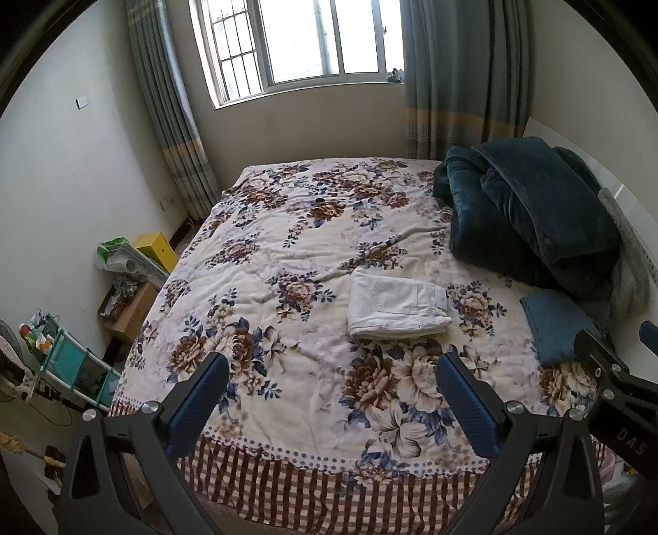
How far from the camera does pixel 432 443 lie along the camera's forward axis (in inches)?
20.19

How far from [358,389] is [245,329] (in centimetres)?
41.8

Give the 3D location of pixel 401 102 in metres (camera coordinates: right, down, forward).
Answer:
(0.490, -1.269, 1.446)

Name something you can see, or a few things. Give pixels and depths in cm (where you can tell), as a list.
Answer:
- floral bedspread [288, 254]: 102.4 cm
- white pants [397, 307]: 76.5 cm
- teal rack [70, 362]
- blue pillow [554, 325]
- window [295, 41]

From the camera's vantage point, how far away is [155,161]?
1657mm

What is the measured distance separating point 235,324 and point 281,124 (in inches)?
63.44

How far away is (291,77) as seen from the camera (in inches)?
59.81

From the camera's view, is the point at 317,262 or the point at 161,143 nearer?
the point at 317,262

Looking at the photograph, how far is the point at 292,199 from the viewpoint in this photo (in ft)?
4.313

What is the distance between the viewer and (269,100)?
1534mm

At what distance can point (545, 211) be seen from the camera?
2.087 ft

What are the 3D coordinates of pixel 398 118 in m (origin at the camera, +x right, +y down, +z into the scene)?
(0.482, -1.179, 1.542)

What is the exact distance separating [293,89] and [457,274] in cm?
173.2

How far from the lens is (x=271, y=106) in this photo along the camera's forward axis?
1572 millimetres

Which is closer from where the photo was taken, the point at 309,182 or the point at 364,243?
the point at 364,243

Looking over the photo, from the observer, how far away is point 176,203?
2026 millimetres

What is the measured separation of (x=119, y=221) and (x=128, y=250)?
49.0cm

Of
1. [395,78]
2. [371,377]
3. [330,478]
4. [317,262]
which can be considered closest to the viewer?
[330,478]
